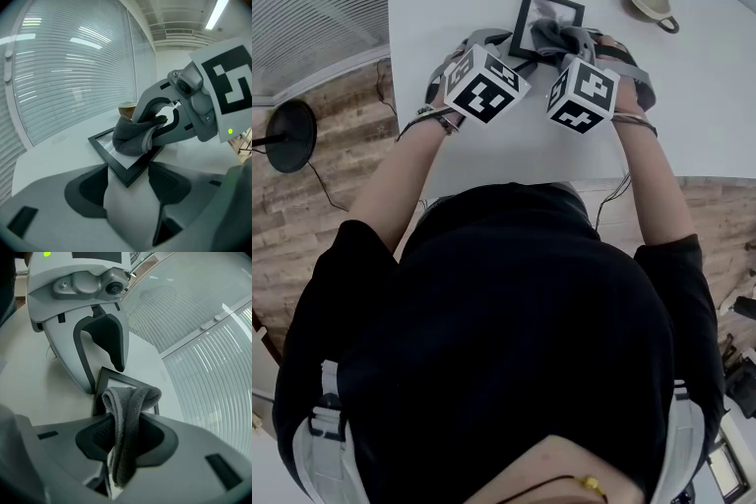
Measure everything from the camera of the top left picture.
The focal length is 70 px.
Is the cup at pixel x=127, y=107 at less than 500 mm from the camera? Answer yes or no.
yes
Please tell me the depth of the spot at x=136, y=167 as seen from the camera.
Looks like 10.2 cm.
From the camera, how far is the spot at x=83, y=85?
33.7 cm, roughly.
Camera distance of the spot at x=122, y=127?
12.4 cm or so.
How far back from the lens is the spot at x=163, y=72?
Maybe 213.5 cm.
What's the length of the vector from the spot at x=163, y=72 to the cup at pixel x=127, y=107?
Straight line: 291.8 cm.
